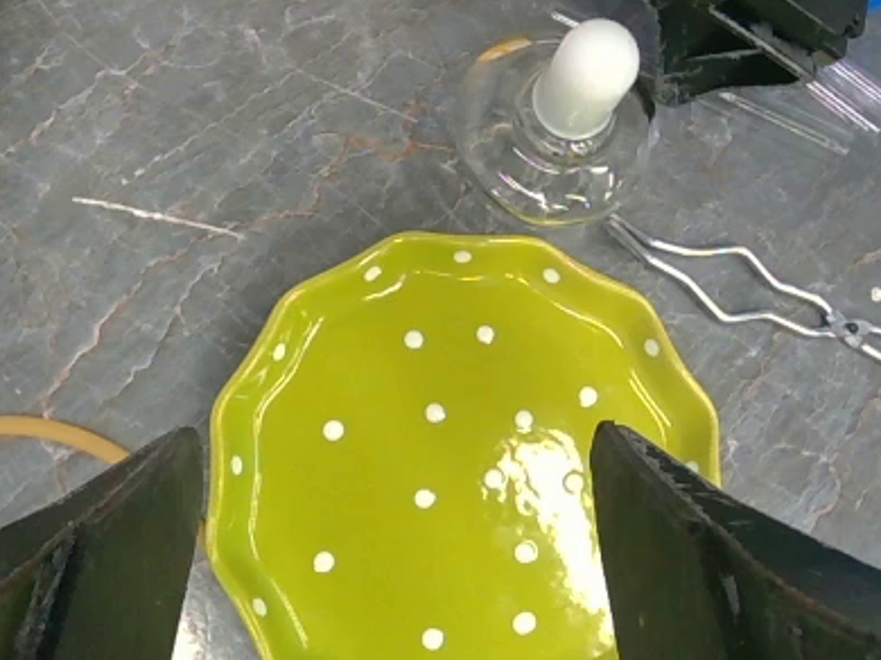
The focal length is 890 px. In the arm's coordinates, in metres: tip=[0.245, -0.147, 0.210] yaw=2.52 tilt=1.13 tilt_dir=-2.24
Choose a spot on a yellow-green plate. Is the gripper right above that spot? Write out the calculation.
Yellow-green plate: at (405, 550)
Spot straight below the gripper: (354, 511)
Error right in the image ≈ 0.019 m
Error up in the image ≈ -0.013 m
Image right, in the arm's axes = (cos(yaw), sin(yaw)) = (cos(2.52), sin(2.52)) = (-0.813, 0.582)
Image up, in the arm's axes = (-sin(yaw), cos(yaw)) = (-0.582, -0.813)
Move = error right × image right + error up × image up = 0.019 × (-0.813, 0.582) + (-0.013) × (-0.582, -0.813) = (-0.008, 0.022) m
Target = tip + move = (0.245, -0.147) + (-0.008, 0.022) = (0.237, -0.125) m
Length of the move = √((-0.008)² + 0.022²) = 0.023 m
Lined up (within 0.02 m)? 0.023 ≥ 0.02, so no
